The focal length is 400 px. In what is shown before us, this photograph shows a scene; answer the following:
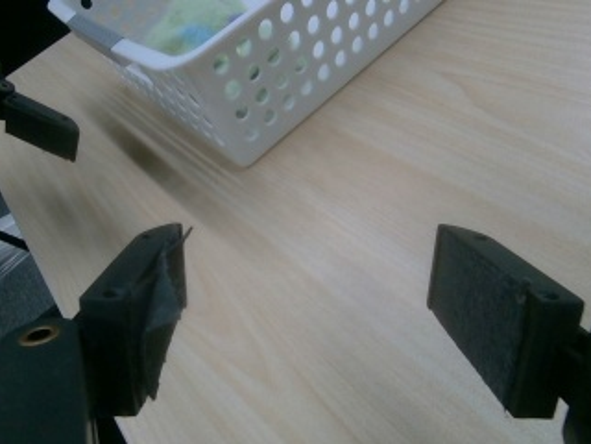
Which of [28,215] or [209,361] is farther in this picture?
[28,215]

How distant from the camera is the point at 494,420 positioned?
14.2 centimetres

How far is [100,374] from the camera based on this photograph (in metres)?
0.065

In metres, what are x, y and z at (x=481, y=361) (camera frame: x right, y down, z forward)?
(0.037, 0.028, 0.083)

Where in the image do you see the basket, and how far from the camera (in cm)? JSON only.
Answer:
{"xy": [296, 63], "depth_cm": 22.4}

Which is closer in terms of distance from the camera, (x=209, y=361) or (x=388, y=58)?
(x=209, y=361)

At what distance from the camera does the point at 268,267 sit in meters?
0.202

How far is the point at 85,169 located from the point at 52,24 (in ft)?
3.179

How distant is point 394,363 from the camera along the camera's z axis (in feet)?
0.526

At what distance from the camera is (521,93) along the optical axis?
0.723ft

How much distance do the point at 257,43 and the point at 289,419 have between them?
171mm

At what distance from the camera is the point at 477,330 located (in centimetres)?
8.4

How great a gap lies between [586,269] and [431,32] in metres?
0.182

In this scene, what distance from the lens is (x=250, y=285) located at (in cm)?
19.9

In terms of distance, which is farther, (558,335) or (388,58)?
(388,58)

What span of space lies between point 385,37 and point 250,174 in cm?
12.5

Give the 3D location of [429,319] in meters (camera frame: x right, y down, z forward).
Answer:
(0.054, 0.040, 0.167)

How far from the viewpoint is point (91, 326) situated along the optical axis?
0.063 metres
